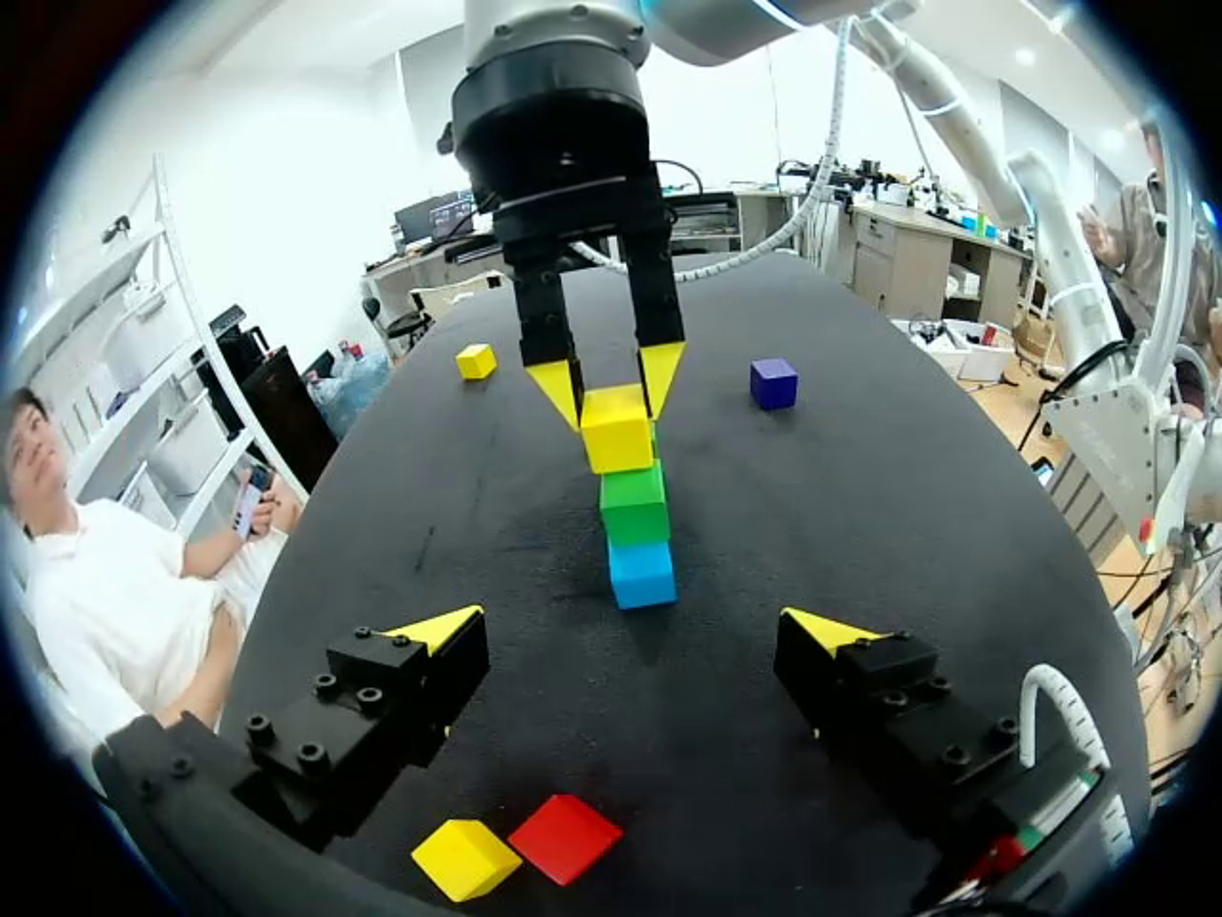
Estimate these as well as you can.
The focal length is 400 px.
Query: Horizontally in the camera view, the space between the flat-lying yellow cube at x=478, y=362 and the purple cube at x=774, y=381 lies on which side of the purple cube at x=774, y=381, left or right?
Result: Left
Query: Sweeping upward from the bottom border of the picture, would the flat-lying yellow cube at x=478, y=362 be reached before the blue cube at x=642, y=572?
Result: No
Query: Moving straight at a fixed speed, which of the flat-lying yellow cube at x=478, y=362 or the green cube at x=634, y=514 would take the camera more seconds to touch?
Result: The flat-lying yellow cube
